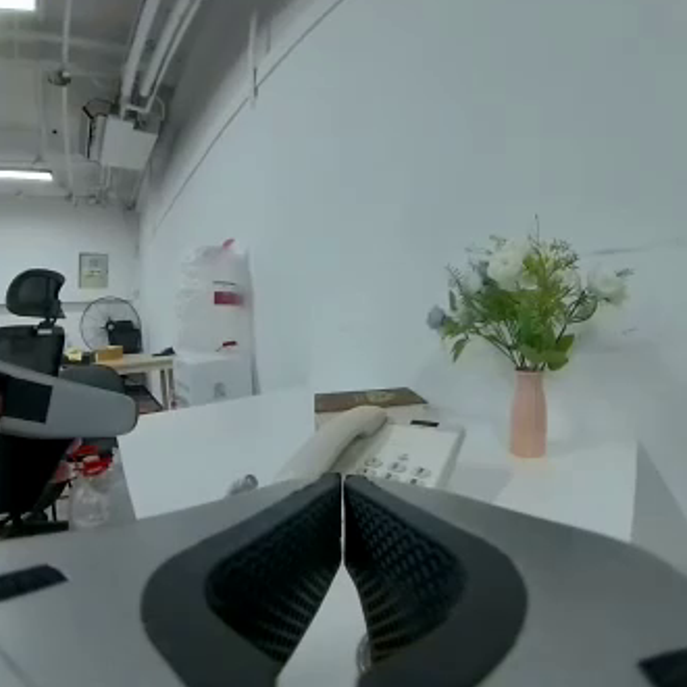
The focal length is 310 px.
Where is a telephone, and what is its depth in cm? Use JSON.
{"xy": [361, 442], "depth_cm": 37.6}
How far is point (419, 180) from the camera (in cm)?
69.0
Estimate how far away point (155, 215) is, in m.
3.545
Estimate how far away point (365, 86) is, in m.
0.800
